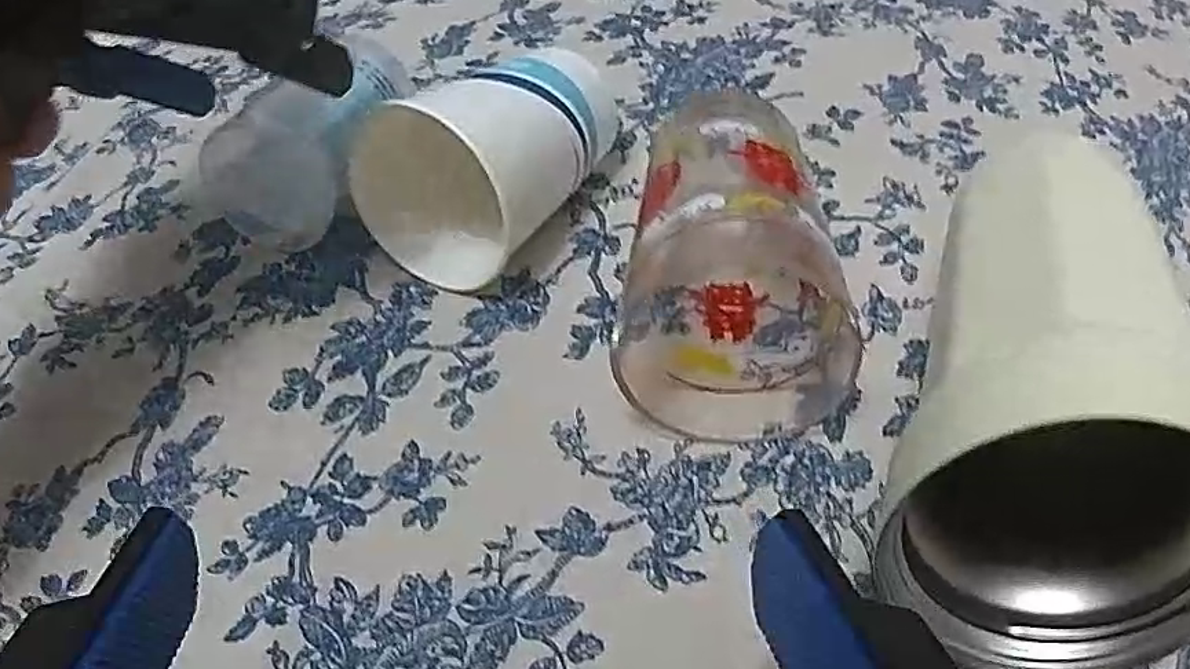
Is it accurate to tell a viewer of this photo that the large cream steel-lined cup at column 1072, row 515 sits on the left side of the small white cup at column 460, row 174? no
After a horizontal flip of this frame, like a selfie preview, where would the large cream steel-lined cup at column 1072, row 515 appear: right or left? left
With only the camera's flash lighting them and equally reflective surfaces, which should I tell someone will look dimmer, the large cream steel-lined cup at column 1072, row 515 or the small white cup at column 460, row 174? the small white cup
